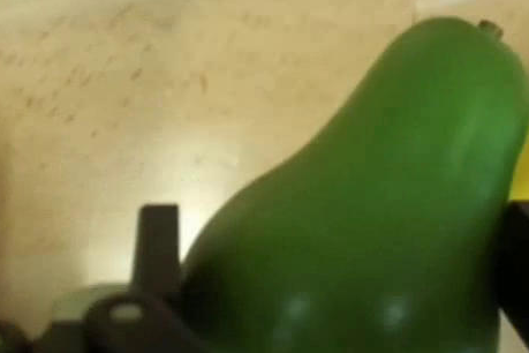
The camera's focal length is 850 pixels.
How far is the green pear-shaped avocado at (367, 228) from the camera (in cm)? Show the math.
Real size ≈ 4.9 cm
Opposite edges: (223, 207), (491, 247)
Size in the image = √((491 - 223)² + (247 - 207)²) = 271 px
Distance = focal length · real size / size in the image = 850 · 4.9 / 271 = 15.4 cm
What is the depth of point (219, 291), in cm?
14.7
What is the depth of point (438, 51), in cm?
16.6
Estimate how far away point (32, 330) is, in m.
0.324
